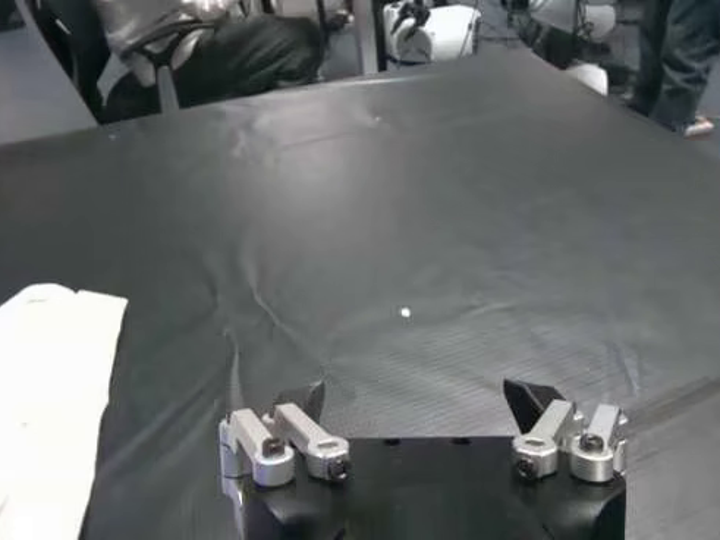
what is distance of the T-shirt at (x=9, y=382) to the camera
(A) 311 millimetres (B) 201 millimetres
(A) 311 millimetres
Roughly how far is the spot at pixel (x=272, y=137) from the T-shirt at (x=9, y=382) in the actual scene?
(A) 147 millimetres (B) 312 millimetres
(B) 312 millimetres
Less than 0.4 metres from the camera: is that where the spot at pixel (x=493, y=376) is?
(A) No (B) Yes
(B) Yes
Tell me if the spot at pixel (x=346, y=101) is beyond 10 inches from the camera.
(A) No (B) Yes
(B) Yes
